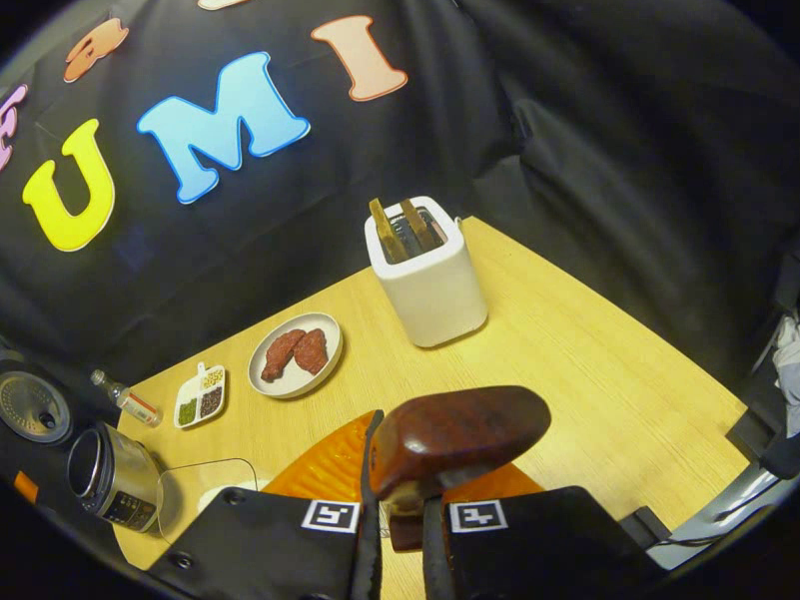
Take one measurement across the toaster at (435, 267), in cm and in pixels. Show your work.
Physical size ~ 10.8 cm
Opposite edges: (382, 286), (469, 255)
Size in the image = sqrt((469 - 382)**2 + (286 - 255)**2) = 92 px
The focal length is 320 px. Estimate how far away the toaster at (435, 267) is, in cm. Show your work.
Depth = focal length * physical size / size in the image = 320 * 10.8 / 92 = 37.6 cm
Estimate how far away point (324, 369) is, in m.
0.468
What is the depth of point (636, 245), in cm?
61.5
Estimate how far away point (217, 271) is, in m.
0.688
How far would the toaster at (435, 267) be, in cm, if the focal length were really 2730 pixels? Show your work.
Depth = focal length * physical size / size in the image = 2730 * 10.8 / 92 = 320.5 cm
